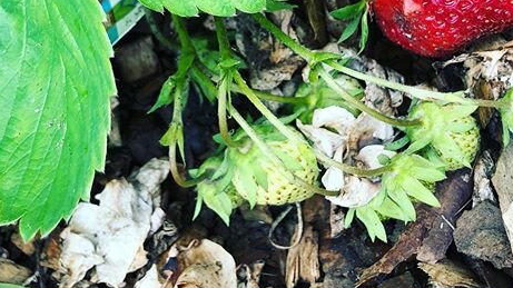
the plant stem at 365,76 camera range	28 centimetres
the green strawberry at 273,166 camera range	28 centimetres
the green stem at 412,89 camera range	27 centimetres
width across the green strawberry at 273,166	2 centimetres
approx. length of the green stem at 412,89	4 centimetres
